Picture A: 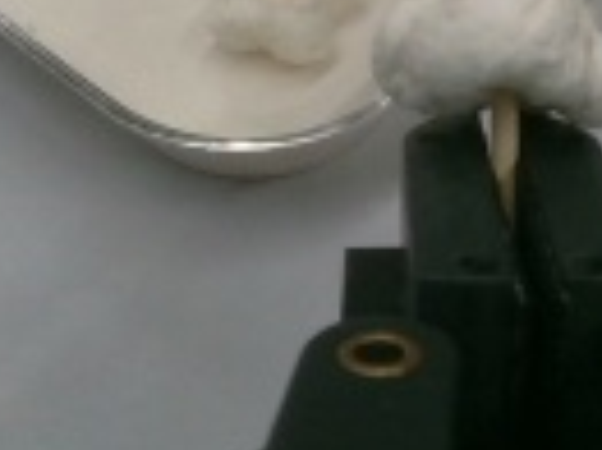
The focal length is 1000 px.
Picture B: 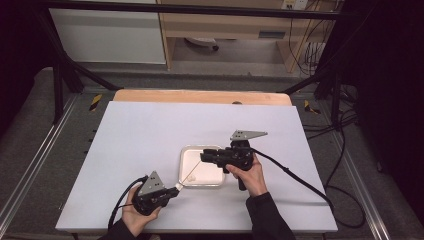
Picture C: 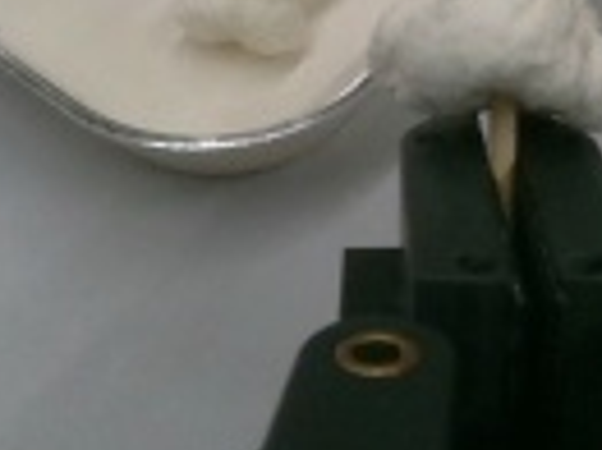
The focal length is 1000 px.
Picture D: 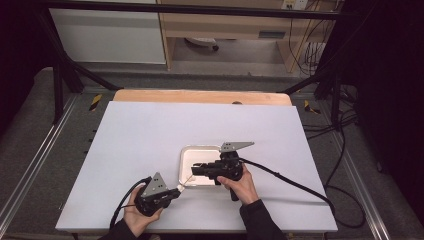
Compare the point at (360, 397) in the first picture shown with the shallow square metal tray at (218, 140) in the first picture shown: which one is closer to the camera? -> The point at (360, 397) in the first picture shown, by the look of it.
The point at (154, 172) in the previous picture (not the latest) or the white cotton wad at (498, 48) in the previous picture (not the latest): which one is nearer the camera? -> Should be the white cotton wad at (498, 48) in the previous picture (not the latest).
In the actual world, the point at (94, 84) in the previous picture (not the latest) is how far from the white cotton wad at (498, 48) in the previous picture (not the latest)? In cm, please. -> About 10.1 cm.
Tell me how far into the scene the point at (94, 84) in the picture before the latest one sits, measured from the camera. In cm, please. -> Roughly 16.3 cm from the viewpoint.
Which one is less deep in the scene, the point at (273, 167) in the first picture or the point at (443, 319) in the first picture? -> That's the point at (443, 319) in the first picture.
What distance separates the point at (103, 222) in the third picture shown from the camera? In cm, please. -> I'd estimate 15.3 cm.
